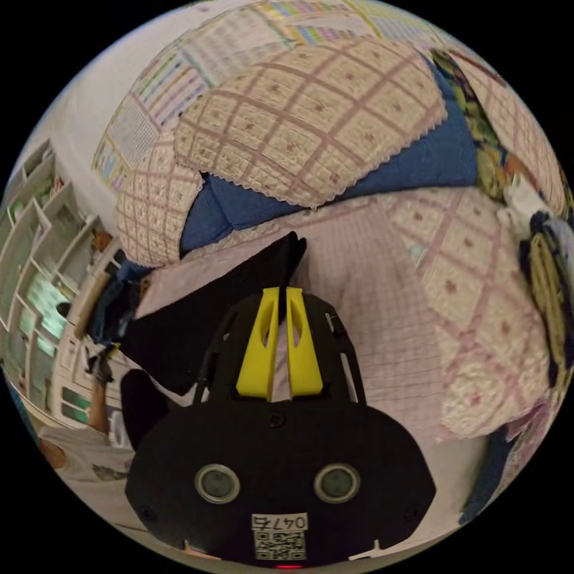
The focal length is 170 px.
how about point (394, 311), is it farther than 150 millimeters from the camera
(yes/no)
Yes
Which is farther away in this picture, point (156, 229) or point (225, 176)? Reply in plain English.
It's point (156, 229).
How far does the camera sit from point (277, 207)? A rough figure will do. Reply in plain English.
I'd estimate 682 millimeters.
Which is the more faraway one, point (359, 286) or point (350, 226)? Reply in plain English.
Point (350, 226) is more distant.
What depth would a depth sensor at the camera report for point (304, 216)? A rough figure will do. Reply in plain English.
Estimated at 686 millimeters.
